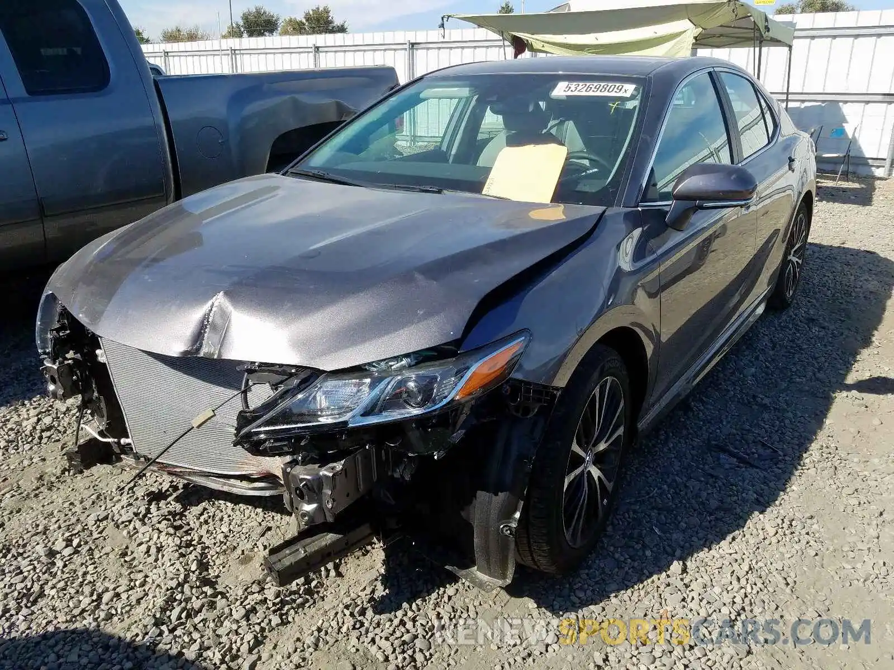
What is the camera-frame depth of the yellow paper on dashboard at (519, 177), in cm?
284.6
